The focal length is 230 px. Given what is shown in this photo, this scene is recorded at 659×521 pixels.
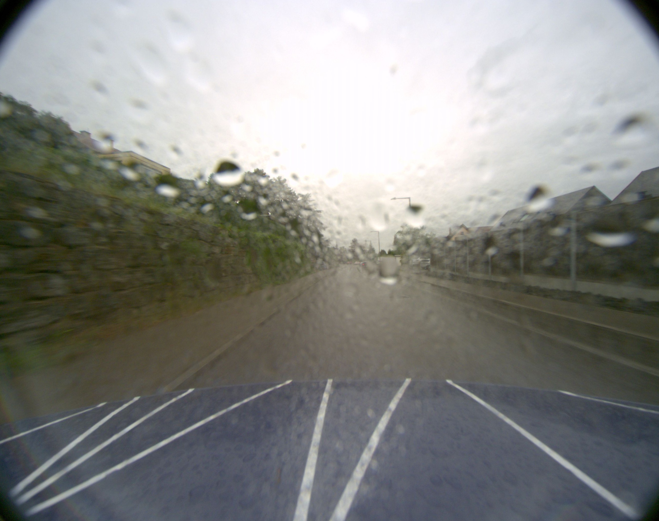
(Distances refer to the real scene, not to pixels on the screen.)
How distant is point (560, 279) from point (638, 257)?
8.26ft

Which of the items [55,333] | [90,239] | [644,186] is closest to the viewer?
[55,333]

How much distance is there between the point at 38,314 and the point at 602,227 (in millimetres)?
14132

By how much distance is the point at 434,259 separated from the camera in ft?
77.7

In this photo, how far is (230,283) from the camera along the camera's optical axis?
383 inches

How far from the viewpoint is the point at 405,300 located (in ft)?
30.4

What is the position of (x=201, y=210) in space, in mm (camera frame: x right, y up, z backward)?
(-6873, 2769, -12274)

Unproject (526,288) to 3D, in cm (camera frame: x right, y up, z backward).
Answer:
(859, -112, -1013)

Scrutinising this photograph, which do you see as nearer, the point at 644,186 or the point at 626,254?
the point at 626,254

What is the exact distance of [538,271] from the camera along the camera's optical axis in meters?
10.1

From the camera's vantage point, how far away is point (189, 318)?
6.44 m

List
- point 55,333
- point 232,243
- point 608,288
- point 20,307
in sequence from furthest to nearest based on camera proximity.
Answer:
point 232,243
point 608,288
point 55,333
point 20,307

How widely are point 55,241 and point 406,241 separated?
5887 centimetres

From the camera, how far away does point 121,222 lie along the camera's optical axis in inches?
223

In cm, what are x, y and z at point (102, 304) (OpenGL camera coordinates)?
(-451, -81, -456)

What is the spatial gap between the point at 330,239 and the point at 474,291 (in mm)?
37934

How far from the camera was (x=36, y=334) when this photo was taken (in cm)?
355

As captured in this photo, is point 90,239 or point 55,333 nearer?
point 55,333

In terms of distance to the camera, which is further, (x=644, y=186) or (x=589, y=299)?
(x=644, y=186)

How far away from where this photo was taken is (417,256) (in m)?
39.5

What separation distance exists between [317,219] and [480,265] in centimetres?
3562

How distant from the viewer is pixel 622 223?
6945mm

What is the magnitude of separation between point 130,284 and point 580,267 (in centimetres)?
1380
